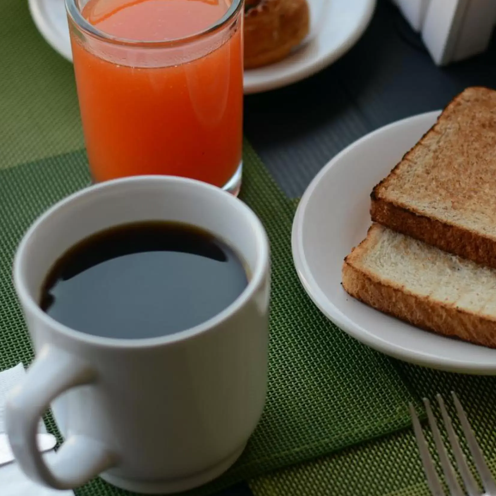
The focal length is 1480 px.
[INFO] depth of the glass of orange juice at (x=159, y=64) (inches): 23.5
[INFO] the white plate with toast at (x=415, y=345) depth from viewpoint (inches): 22.6
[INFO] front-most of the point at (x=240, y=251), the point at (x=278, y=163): point at (x=240, y=251)
